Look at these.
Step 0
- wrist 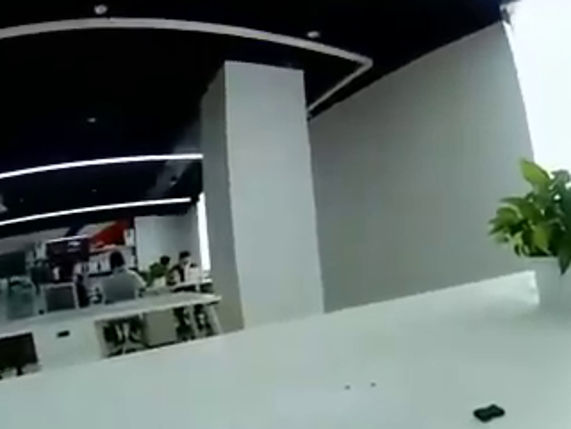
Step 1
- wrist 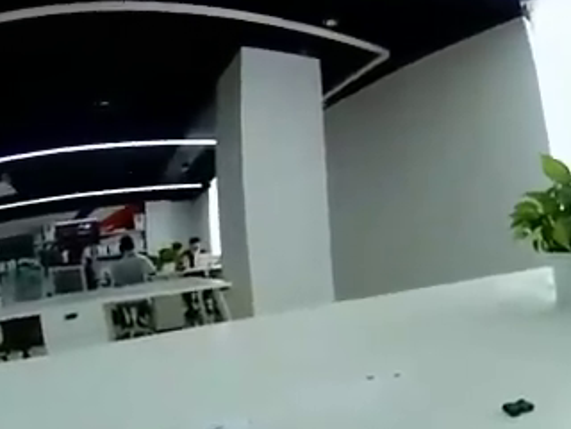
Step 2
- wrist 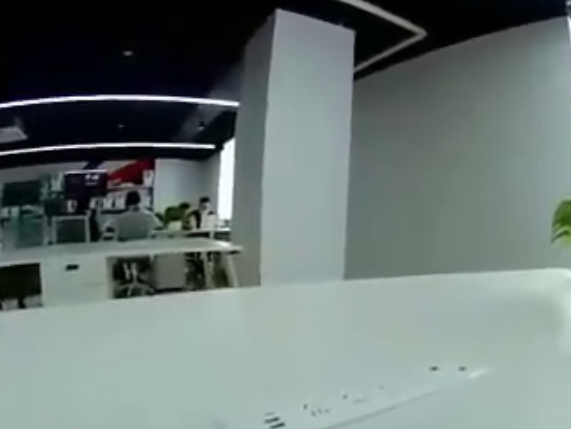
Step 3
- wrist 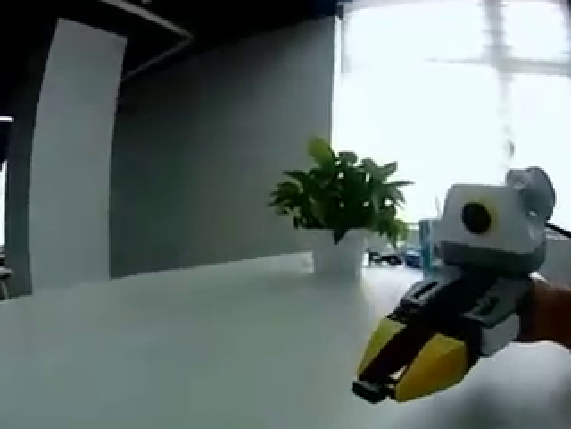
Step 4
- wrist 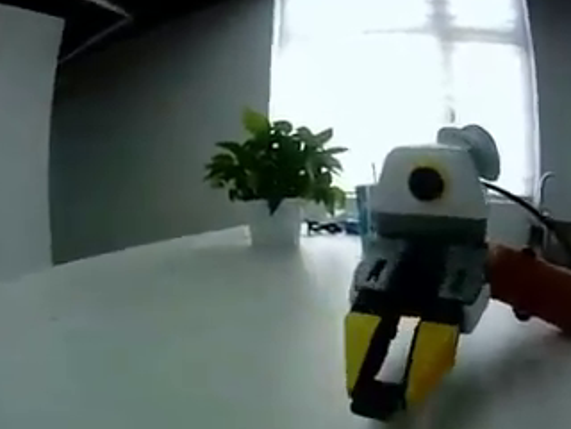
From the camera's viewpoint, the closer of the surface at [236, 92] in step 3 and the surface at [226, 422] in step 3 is the surface at [226, 422] in step 3.
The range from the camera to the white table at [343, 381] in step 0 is 0.5 meters.
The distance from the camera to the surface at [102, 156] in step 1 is 5.1 meters.
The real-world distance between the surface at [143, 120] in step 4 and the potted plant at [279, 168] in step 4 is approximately 2.4 meters.
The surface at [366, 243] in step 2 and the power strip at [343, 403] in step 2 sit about 3.4 meters from each other.
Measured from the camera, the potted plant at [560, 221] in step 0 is 0.7 meters away.
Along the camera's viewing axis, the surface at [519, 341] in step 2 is 0.4 meters out.
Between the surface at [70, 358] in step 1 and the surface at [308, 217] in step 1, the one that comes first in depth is the surface at [70, 358] in step 1.
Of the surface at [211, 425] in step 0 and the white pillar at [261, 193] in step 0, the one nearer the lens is the surface at [211, 425] in step 0.
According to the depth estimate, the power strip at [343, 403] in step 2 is 0.3 meters from the camera.
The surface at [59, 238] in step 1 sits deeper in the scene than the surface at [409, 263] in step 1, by 1.5 meters.
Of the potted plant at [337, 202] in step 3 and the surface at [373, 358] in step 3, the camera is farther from the potted plant at [337, 202] in step 3.
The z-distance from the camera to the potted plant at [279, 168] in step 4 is 0.9 meters.
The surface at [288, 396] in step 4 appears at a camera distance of 0.2 meters.
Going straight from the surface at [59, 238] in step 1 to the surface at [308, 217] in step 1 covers 3.7 meters.
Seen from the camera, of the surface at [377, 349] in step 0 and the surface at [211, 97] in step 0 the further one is the surface at [211, 97] in step 0.
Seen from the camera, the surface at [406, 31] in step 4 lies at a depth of 2.2 meters.
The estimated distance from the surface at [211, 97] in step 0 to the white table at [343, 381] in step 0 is 3.2 meters.
